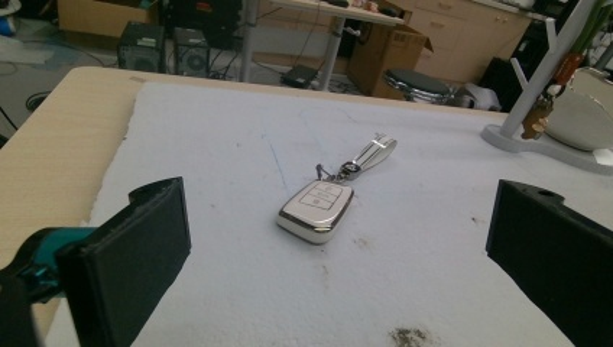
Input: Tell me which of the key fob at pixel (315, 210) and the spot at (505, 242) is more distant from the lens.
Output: The key fob at pixel (315, 210)
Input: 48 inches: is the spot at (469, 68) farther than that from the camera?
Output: Yes
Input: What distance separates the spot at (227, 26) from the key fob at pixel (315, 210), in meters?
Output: 2.648 meters
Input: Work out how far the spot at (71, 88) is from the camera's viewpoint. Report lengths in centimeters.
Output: 36.3 centimeters
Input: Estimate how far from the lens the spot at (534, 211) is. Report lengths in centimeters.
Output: 7.8 centimeters
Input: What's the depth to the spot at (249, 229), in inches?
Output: 8.6 inches
